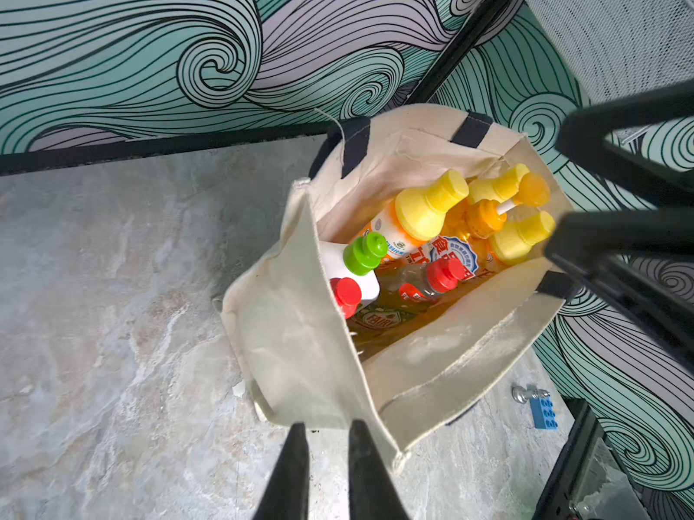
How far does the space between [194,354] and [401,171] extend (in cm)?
30.7

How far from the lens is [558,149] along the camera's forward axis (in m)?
0.154

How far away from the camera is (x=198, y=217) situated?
1.252 feet

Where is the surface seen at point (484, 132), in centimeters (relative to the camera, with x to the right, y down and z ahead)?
(14.8, -12.9, 33.0)

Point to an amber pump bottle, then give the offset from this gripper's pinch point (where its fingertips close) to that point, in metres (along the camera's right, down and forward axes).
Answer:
(489,216), offset (0.151, -0.093, 0.215)

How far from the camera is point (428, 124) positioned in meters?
0.298

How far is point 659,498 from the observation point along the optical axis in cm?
62.0

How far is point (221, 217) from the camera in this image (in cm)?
39.8

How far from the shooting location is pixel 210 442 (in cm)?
30.0

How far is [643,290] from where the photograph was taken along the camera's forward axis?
104 mm

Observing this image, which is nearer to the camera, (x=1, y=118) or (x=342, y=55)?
(x=1, y=118)

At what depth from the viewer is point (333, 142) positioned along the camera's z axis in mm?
212

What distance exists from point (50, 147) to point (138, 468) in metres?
0.364

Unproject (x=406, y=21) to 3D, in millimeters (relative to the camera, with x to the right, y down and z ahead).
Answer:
(99, -381, 512)

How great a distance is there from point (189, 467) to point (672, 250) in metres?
0.379

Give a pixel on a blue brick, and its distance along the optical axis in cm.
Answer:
(543, 412), 55.4 cm

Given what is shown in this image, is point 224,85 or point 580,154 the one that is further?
point 224,85

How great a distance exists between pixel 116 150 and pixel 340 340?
1.354 ft
